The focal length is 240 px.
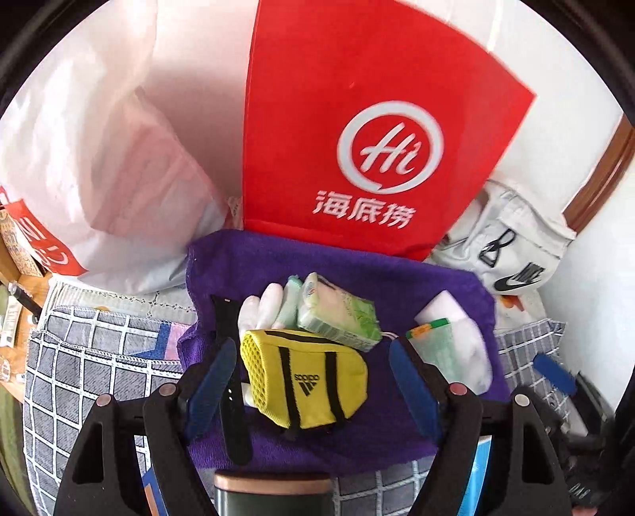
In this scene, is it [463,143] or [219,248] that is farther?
[219,248]

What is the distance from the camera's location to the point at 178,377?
0.181 meters

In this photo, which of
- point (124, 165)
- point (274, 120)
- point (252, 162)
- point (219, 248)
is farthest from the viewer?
point (219, 248)

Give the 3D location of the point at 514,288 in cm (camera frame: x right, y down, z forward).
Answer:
(34.2, 2.1, 31.2)

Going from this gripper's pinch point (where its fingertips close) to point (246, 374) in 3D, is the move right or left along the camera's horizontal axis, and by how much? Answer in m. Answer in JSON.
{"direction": "left", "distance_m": 0.053}

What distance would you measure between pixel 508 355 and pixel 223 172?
18.80 inches

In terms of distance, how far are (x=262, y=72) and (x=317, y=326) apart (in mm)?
191

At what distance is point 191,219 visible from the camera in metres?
0.188

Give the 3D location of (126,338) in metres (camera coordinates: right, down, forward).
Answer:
(-0.185, 0.061, 0.183)

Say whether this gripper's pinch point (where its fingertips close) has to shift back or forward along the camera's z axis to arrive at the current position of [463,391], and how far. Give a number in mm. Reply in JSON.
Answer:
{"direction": "back", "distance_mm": 62}

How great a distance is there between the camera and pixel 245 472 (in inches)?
4.62

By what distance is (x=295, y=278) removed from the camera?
0.241 metres

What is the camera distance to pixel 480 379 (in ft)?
0.689

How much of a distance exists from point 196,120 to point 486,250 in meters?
0.398

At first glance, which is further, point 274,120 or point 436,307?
point 436,307

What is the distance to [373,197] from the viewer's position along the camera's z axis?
20.5 centimetres

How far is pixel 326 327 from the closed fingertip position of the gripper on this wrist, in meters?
0.062

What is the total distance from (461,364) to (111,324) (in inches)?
14.78

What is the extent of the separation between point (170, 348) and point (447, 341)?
0.282 metres

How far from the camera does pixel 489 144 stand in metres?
0.147

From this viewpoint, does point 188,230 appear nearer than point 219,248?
Yes

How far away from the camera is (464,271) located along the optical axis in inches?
11.44

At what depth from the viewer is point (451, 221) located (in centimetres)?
23.2

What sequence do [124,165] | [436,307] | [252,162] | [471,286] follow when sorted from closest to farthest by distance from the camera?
[124,165]
[252,162]
[436,307]
[471,286]

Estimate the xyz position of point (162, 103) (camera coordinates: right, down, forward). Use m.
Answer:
(-0.171, -0.195, 0.184)

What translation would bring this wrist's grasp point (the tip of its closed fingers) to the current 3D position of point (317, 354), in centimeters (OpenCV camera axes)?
(0.3, 2.7, 5.5)

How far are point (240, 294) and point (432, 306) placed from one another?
0.205 m
